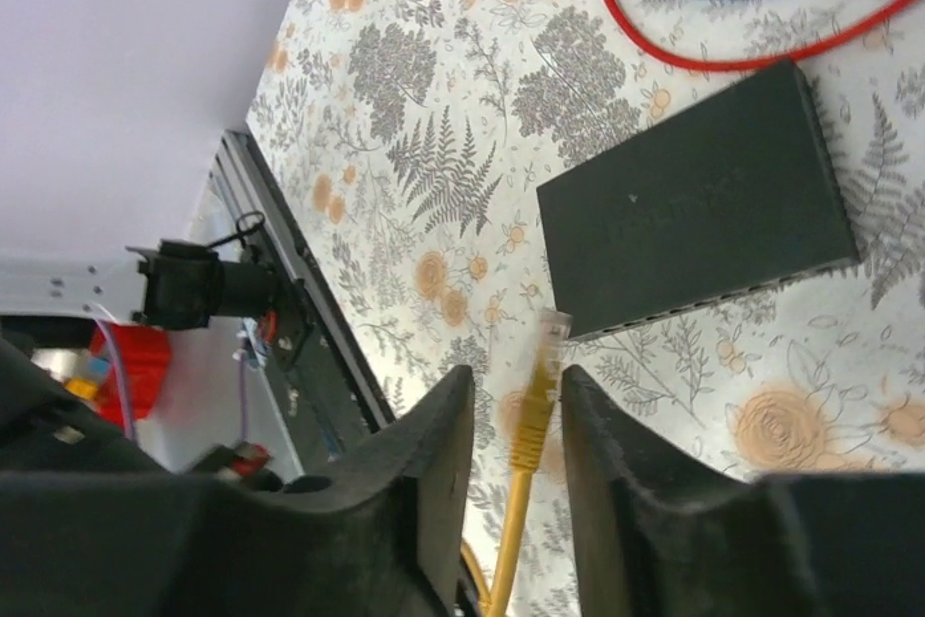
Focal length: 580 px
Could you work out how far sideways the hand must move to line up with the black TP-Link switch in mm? right: 89
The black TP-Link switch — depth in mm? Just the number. 288
